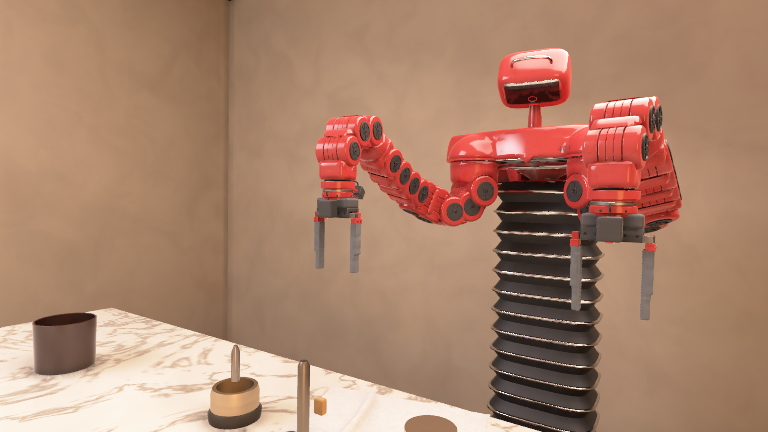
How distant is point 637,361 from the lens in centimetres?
213.1

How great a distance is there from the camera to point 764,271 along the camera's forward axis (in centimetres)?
186.9

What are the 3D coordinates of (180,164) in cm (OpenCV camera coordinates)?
(-157.3, -39.8, 340.9)

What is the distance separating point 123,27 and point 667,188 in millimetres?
3434

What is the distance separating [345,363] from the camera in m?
3.112

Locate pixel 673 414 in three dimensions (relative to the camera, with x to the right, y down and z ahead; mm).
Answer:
(1349, 925, 2054)

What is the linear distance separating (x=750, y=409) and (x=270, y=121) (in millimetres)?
3340

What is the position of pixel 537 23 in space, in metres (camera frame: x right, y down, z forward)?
(0.822, -1.031, 2.361)

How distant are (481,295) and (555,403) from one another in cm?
122.0

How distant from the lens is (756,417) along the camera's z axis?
6.204 feet

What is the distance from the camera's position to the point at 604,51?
7.177 feet

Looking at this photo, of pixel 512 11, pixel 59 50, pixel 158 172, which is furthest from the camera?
pixel 158 172

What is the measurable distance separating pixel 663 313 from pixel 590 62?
50.01 inches

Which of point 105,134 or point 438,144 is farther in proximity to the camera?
point 105,134

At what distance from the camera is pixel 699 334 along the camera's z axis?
1.995 meters

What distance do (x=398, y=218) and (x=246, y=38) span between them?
2.066 meters

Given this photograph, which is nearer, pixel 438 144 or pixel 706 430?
pixel 706 430

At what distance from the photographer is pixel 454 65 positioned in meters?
2.625

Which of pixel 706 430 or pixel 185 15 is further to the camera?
pixel 185 15

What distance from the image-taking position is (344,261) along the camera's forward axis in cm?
310.3

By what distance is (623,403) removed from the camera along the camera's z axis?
2166 millimetres

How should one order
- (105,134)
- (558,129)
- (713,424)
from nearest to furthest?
1. (558,129)
2. (713,424)
3. (105,134)

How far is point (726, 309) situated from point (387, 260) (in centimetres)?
177.5
